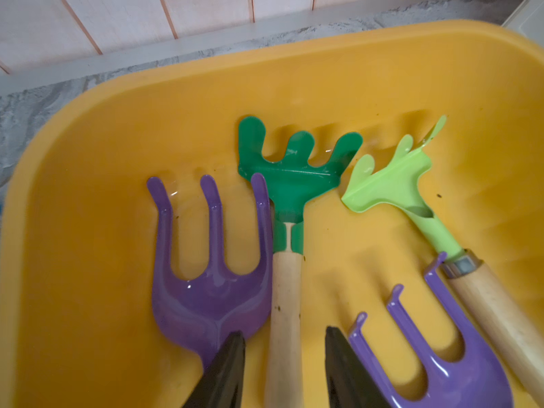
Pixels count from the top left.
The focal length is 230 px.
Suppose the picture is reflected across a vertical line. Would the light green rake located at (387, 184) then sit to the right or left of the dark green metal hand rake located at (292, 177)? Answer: left
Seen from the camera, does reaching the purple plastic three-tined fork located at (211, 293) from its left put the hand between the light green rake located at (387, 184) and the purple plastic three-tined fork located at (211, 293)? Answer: no
